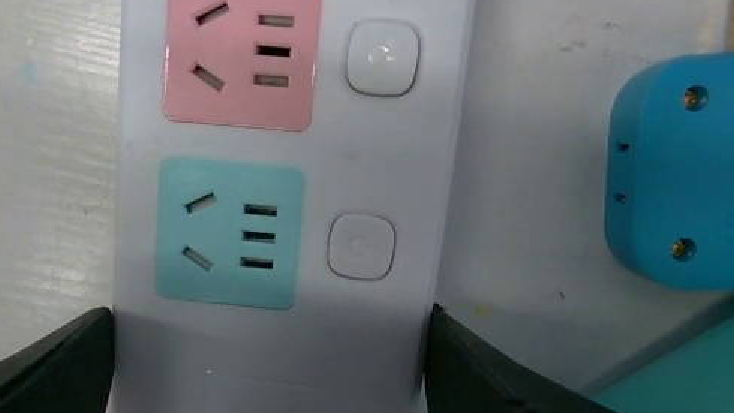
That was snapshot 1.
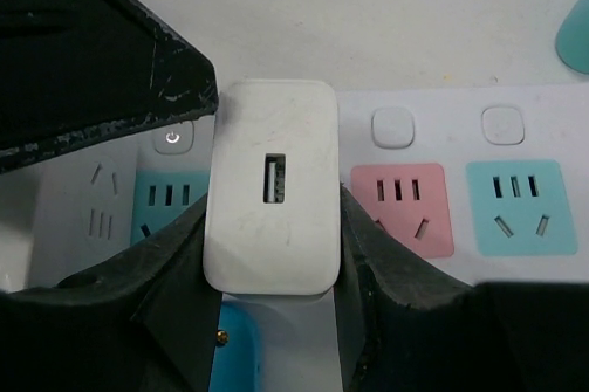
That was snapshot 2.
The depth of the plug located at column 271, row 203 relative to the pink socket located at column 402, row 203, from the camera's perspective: closer.
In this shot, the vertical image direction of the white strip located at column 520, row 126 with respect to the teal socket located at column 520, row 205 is up.
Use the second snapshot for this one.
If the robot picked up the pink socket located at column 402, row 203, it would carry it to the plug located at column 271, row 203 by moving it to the left in the frame.
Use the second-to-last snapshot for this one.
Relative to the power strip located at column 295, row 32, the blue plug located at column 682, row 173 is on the right in the image.
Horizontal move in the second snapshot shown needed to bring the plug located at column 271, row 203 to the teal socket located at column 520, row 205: right.
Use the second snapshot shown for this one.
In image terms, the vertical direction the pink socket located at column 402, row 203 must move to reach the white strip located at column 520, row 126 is up.
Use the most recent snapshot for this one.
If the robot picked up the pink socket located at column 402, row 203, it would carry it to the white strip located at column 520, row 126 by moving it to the right in the frame.
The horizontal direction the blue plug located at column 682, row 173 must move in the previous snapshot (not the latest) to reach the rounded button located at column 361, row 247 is left.
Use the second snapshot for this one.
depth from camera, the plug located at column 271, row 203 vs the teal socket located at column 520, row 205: closer
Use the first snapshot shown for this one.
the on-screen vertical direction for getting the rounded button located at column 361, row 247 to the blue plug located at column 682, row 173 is up
